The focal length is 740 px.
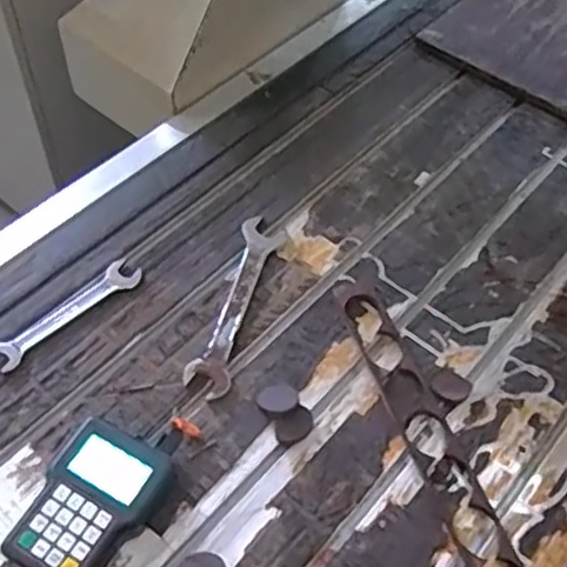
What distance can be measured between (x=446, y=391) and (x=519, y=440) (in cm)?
8.8

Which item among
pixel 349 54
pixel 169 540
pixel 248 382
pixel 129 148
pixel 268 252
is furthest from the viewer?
pixel 349 54

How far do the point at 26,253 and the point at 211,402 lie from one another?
314 millimetres

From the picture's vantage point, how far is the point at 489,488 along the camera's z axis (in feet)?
2.471

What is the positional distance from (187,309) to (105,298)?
0.320ft

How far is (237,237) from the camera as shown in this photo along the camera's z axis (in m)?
0.932

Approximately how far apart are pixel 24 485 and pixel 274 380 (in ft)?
0.894

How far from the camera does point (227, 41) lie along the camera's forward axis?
107.3 cm

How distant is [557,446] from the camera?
782mm

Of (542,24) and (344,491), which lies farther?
(542,24)

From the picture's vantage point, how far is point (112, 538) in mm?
682

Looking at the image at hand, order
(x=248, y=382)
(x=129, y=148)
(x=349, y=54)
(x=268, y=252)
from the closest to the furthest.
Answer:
(x=248, y=382), (x=268, y=252), (x=129, y=148), (x=349, y=54)

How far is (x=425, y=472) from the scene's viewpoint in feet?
2.488

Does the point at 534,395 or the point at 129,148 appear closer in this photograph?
the point at 534,395

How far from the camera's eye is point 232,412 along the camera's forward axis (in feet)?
2.586

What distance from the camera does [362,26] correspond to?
1.207 meters

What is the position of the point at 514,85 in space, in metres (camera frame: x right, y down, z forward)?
(0.347, -0.297, 1.103)

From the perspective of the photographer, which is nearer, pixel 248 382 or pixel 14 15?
pixel 248 382

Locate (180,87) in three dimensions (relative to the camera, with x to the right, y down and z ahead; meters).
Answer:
(-0.148, -0.281, 1.049)

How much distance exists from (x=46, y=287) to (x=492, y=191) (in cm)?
58.7

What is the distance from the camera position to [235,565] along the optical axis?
0.703 meters

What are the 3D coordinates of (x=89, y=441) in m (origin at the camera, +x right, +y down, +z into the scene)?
(-0.189, 0.154, 0.733)

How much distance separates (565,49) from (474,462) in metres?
0.713
